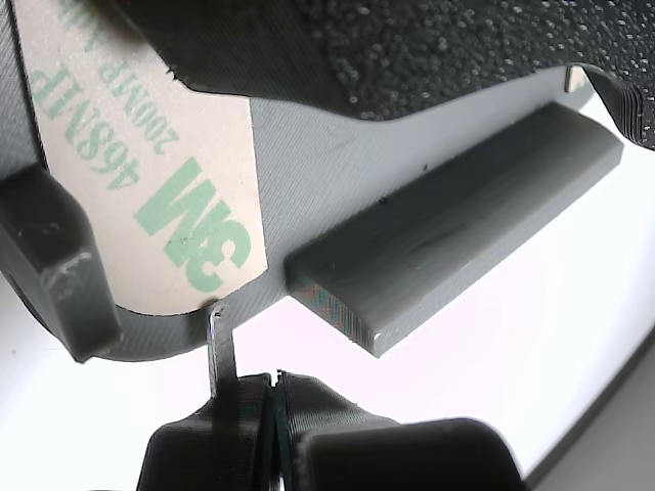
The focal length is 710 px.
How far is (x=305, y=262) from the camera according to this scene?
4.71 inches

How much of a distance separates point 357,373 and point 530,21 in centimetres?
21.4

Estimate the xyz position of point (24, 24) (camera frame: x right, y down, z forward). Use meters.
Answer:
(-0.035, -0.026, 0.066)

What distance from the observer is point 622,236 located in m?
0.449

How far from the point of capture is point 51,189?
0.234 feet

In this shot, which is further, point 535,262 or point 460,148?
point 535,262

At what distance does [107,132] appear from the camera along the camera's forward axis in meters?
0.082

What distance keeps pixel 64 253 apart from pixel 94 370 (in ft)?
0.364

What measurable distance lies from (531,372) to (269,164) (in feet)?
1.166

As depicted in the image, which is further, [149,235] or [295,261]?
[295,261]

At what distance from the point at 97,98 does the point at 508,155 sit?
9.4 cm

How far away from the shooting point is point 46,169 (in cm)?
7.8

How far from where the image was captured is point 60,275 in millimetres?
62

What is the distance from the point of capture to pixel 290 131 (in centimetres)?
10.7

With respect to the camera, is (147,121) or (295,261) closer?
(147,121)

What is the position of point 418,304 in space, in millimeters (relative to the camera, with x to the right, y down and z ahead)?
(13, 7, 116)

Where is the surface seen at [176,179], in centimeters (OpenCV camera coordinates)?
(-2.2, -1.1, 9.4)

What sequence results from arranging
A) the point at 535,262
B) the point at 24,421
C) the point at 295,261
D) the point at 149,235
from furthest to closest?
1. the point at 535,262
2. the point at 24,421
3. the point at 295,261
4. the point at 149,235

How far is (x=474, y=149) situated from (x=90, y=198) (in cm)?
8.9

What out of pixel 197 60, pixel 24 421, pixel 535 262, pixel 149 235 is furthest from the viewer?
pixel 535 262

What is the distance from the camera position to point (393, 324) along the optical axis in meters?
0.113

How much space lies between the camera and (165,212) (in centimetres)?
9.5
